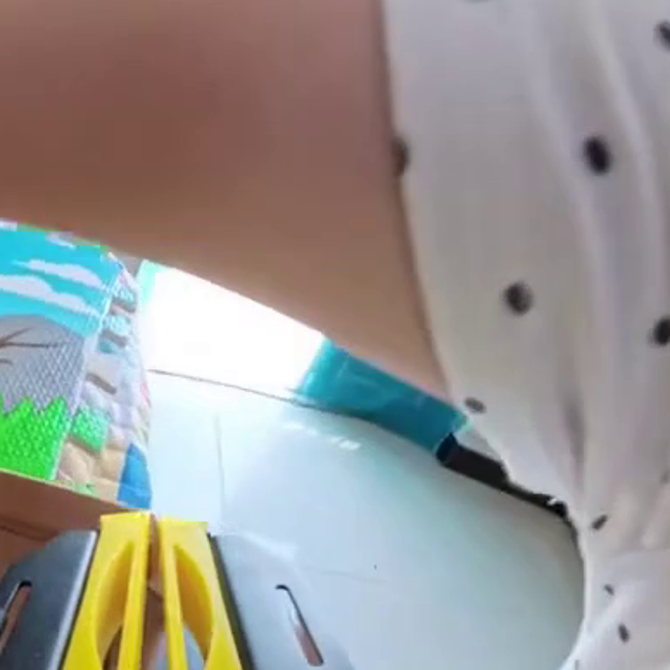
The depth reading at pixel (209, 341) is 194cm.
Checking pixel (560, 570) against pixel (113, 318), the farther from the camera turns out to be pixel (560, 570).
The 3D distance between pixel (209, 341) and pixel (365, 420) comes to 79cm.
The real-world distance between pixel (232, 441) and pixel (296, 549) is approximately 47cm.
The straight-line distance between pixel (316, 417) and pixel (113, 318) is 163cm.
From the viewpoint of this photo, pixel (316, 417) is 204cm away.
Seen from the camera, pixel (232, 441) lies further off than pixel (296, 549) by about 30cm.
